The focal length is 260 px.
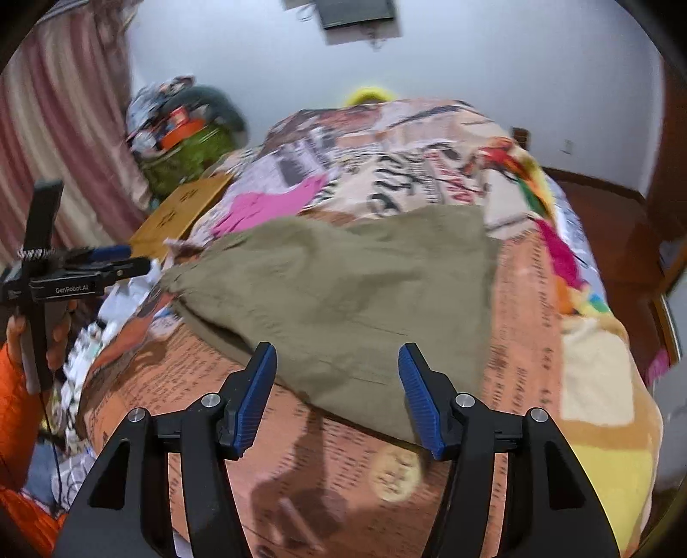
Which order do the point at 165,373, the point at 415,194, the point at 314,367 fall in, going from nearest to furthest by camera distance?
the point at 314,367 → the point at 165,373 → the point at 415,194

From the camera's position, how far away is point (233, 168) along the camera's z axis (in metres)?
0.949

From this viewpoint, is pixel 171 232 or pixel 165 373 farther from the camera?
pixel 171 232

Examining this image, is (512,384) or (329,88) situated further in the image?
(329,88)

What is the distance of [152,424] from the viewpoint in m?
0.063

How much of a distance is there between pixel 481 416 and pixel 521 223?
347 millimetres

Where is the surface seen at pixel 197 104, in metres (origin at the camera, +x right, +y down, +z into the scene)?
(-0.867, -1.134, 1.209)

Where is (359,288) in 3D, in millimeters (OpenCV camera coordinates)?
(21, 3, 232)

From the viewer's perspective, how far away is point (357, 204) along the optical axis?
0.389 meters

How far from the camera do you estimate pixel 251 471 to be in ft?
0.406

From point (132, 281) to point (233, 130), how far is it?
4.705ft

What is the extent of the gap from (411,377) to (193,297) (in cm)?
22.5

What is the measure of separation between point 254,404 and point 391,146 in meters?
0.659

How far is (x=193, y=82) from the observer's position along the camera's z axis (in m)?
1.240

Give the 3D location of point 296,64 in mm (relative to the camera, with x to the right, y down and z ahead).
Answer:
(-229, -1266, 1122)

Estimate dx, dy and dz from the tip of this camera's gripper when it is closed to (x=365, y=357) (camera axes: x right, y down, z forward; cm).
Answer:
(1.9, 1.4, 5.0)

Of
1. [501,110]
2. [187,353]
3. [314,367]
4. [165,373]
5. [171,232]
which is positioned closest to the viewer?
[314,367]

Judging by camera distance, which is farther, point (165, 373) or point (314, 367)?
point (165, 373)

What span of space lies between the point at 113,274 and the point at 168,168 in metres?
1.646

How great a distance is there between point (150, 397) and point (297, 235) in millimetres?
224

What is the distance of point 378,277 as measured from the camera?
0.798ft

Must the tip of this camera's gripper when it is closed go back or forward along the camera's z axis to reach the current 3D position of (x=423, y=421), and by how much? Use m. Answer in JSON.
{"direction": "back", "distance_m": 0.051}

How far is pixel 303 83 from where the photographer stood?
121.9 centimetres

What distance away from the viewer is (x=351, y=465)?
0.427ft

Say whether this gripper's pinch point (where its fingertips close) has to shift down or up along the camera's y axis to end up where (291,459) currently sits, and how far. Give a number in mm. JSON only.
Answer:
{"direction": "down", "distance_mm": 68}

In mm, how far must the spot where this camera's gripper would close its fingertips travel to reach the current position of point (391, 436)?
66

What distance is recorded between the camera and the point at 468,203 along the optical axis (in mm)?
365
